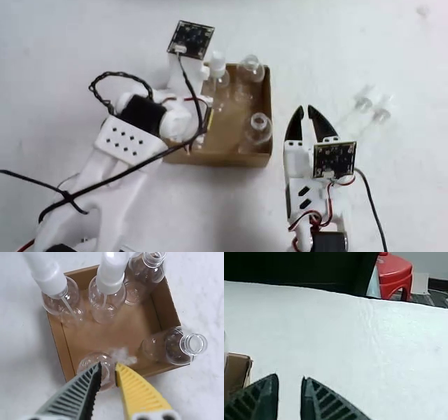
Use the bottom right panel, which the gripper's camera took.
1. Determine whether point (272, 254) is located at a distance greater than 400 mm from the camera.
yes
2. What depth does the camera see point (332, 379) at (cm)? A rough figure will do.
36 cm
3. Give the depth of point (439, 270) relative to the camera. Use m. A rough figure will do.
2.47 m
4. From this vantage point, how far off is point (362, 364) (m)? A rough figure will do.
0.39 m
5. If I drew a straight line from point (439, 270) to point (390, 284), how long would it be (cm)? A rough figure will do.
73 cm
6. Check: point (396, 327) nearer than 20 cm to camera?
no
